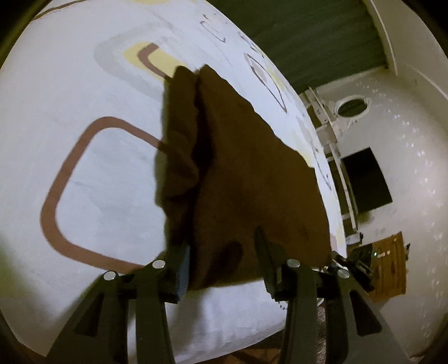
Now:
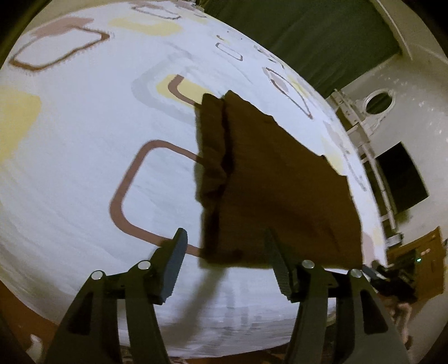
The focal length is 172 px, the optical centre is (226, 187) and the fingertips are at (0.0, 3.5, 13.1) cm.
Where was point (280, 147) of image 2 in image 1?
[256, 137]
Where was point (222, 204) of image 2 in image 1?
[198, 210]
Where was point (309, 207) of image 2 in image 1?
[283, 206]
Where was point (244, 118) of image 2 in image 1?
[221, 99]
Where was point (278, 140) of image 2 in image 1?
[256, 129]
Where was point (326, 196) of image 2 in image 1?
[298, 195]
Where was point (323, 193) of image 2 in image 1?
[295, 191]
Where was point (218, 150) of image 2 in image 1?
[187, 136]
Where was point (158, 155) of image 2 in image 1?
[109, 138]
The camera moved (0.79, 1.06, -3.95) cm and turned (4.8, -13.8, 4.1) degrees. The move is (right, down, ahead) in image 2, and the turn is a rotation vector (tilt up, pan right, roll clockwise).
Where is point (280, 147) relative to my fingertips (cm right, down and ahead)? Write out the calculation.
Match in image 1: (256, 137)
Lens distortion: too large to triangulate
Depth ≈ 24.9 cm
Right of the camera ≈ 8.4 cm
Down from the camera ≈ -6.2 cm
Offset = (right, down, depth) − fingertips = (8.4, -6.2, 24.9) − (0.0, 3.5, 13.1) = (8.4, -9.7, 11.8) cm
Between the fingers? no
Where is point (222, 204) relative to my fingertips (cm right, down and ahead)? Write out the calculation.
Match in image 1: (198, 210)
Lens distortion: small
Corrected for the turn = (198, 210) rotated by (-4.8, 13.8, -4.1) degrees = (242, 225)
Shift in y = 225 − 204 = 21 px
Pixels from centre = 225 − 187 = 38 px
Depth = (focal length × move down − pixels from centre × move ahead) / shift = (172 × 1.06 − 38 × (-3.95)) / 21 = (182.32 − (-150.1)) / 21 = 332.42 / 21 = 15.8 cm
Right of the camera = (x − centre x) × depth / focal length = (222 − 226) × 15.8 / 172 = -0.4 cm
Down from the camera = (y − centre y) × depth / focal length = (204 − 187) × 15.8 / 172 = 1.6 cm
Offset = (right, down, depth) − fingertips = (-0.4, 1.6, 15.8) − (0.0, 3.5, 13.1) = (-0.4, -1.9, 2.7) cm
Between the fingers? no
